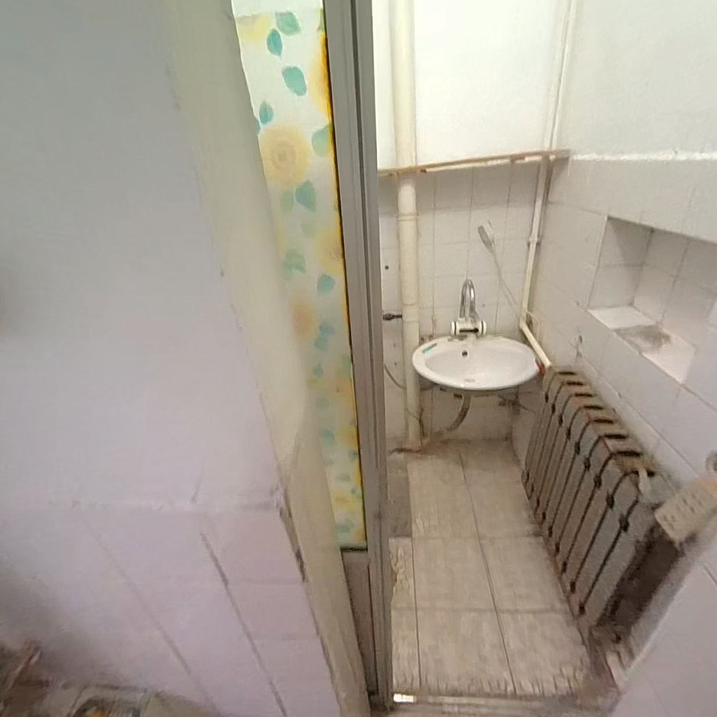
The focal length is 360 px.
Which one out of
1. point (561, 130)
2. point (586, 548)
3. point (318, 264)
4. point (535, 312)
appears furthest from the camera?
point (535, 312)

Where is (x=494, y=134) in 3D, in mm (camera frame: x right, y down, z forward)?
(556, -918, 1475)

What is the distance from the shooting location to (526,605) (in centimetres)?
146.9

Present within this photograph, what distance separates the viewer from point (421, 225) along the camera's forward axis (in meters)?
1.656

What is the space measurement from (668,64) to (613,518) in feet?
3.795

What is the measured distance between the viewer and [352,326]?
1.682 feet

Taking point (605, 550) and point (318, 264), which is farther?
point (605, 550)

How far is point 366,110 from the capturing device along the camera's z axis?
1.258 feet

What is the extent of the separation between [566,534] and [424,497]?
85.4 cm

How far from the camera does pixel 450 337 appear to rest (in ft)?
6.181

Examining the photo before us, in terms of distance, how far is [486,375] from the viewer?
6.033ft

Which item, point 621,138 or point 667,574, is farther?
point 621,138

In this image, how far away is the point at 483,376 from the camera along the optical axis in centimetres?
184.2

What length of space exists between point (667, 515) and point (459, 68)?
1576mm

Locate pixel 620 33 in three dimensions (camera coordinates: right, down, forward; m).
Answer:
(0.754, -0.937, 1.038)

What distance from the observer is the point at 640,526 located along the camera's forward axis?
2.798ft

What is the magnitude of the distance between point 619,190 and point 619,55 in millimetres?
404

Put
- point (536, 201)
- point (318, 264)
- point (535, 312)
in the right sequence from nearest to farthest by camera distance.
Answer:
1. point (318, 264)
2. point (536, 201)
3. point (535, 312)

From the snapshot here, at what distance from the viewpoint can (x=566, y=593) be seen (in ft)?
4.226

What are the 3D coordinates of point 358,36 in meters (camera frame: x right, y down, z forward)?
(0.000, -0.315, 0.352)

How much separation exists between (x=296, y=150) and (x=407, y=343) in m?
1.562

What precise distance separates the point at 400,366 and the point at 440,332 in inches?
11.44

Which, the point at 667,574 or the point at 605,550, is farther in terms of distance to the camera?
the point at 605,550
